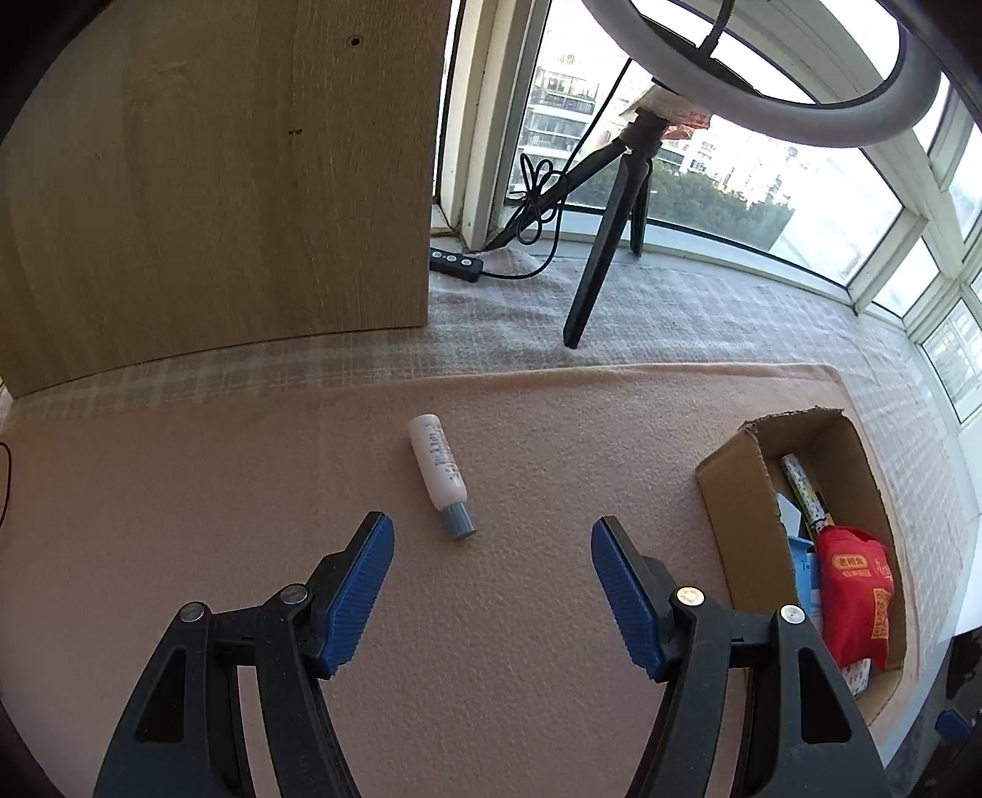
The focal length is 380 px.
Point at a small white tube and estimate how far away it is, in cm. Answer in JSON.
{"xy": [437, 466], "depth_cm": 20.1}
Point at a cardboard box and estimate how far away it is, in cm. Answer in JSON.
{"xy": [741, 480], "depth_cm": 19.6}
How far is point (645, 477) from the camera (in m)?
0.238
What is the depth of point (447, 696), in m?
0.154
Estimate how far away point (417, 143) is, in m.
0.175
